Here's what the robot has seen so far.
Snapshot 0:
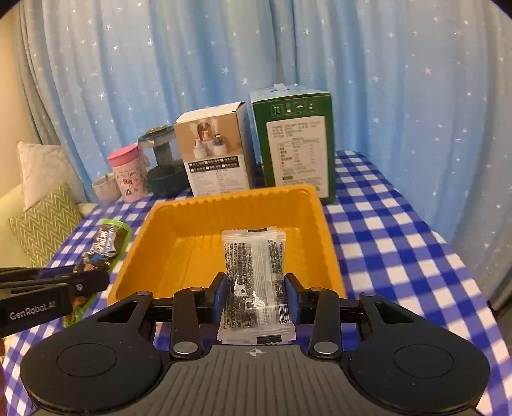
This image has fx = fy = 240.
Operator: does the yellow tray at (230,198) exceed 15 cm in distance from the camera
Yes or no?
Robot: Yes
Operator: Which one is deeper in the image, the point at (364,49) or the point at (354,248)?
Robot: The point at (364,49)
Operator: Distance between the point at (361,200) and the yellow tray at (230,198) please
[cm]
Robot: 24.9 cm
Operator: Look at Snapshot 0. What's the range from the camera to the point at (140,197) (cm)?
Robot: 59.7 cm
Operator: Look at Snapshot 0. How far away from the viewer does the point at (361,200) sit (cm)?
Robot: 42.9 cm
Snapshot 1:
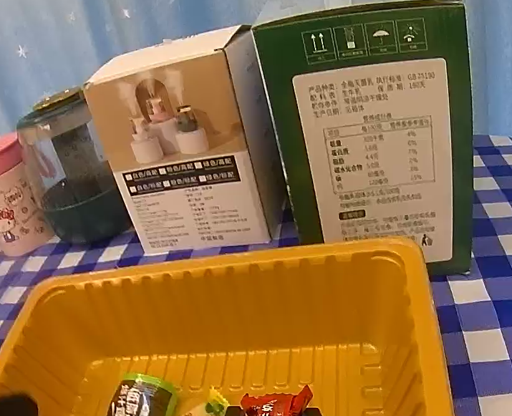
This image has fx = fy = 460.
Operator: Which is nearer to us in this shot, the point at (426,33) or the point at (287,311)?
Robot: The point at (426,33)
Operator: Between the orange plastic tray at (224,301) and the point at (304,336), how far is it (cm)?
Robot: 5.8 cm
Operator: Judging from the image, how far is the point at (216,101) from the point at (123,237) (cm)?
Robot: 21.4 cm
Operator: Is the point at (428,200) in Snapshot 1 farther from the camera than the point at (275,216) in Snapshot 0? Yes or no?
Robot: No
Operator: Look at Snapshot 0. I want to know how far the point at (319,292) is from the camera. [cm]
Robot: 9.2 cm
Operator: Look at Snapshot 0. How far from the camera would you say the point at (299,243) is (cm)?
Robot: 36.0 cm
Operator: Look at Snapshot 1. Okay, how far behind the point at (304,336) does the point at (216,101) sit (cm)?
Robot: 7.6 cm
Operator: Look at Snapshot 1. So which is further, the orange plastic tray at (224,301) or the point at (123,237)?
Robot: The point at (123,237)
